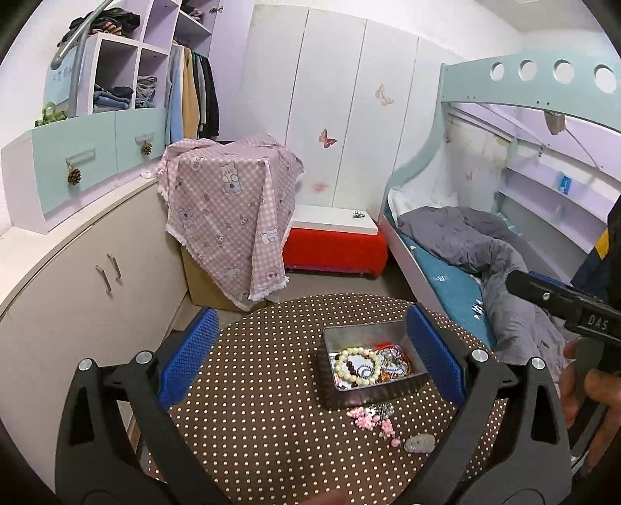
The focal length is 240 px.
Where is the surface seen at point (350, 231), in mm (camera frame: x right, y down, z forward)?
(247, -55, 1522)

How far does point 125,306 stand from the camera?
63.6 cm

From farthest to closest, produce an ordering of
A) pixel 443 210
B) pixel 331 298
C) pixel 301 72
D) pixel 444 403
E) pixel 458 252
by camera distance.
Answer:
pixel 443 210 > pixel 301 72 > pixel 458 252 > pixel 331 298 > pixel 444 403

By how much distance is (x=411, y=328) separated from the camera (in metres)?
0.104

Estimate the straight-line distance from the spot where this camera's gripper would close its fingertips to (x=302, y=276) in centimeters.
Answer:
151.1

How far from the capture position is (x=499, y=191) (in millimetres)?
1668

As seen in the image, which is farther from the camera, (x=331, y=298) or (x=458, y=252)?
(x=458, y=252)

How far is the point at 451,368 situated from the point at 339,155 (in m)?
1.661

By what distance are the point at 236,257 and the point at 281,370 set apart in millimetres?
803

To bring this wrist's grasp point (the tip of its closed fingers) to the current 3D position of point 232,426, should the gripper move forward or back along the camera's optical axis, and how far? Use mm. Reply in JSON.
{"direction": "forward", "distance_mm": 78}

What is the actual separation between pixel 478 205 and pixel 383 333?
2056 mm

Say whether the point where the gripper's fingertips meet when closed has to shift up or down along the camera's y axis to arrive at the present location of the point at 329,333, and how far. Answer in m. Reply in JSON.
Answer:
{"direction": "down", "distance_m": 0.088}

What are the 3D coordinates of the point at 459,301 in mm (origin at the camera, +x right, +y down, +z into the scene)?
(656, 273, 898)

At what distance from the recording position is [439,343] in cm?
7.7

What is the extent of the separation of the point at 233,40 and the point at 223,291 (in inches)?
60.50

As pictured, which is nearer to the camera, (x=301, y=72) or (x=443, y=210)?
(x=301, y=72)

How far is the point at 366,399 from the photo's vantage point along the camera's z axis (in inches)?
9.52

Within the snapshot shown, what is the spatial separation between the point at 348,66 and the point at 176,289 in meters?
1.708

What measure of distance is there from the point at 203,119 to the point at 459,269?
5.365ft

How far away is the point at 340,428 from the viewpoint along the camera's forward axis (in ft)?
0.738

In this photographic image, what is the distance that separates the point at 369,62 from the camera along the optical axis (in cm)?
126.7

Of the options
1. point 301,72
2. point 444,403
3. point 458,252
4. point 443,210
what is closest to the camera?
point 444,403

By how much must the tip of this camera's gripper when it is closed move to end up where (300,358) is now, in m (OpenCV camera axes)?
(-0.016, 0.138, 0.189)

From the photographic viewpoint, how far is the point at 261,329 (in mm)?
354

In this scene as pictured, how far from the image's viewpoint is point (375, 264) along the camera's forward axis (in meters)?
1.600

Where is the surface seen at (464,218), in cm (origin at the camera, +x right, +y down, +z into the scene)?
(103.5, -14.3, 139.0)

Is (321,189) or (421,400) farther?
(321,189)
